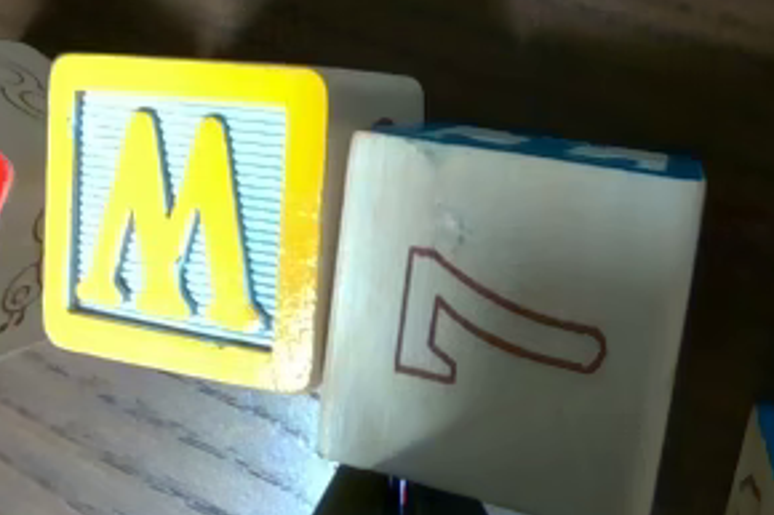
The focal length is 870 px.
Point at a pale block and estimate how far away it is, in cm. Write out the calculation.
Pixel: (519, 233)
Edge pixels: (334, 294), (676, 349)
Span in the image = √((676 − 334)² + (349 − 294)²) = 346 px
Real span ≈ 2.9 cm
Distance from the camera = focal length × real span / span in the image = 870 × 2.9 / 346 = 7.3 cm
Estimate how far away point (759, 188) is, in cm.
9.1
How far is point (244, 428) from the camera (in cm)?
11.4
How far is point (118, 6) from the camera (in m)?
0.113
